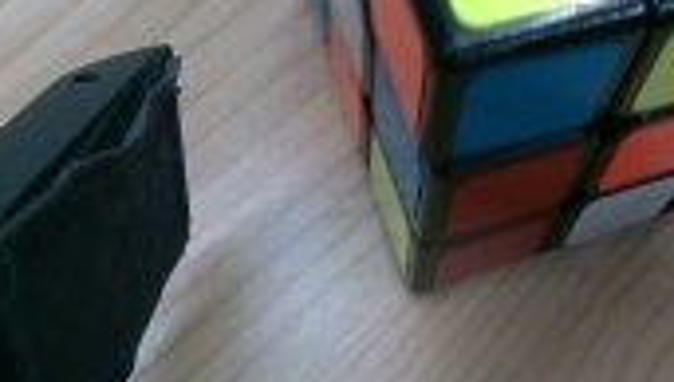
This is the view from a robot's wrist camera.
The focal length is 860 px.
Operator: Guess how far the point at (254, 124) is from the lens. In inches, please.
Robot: roughly 5.0 in
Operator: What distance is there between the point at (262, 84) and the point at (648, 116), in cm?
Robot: roughly 6.3 cm
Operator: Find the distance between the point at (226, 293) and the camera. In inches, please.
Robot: roughly 4.6 in
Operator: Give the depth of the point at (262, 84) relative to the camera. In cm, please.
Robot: roughly 13.0 cm
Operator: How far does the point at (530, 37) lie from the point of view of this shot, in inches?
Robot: roughly 2.6 in
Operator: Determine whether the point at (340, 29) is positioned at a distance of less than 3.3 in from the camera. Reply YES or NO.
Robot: NO
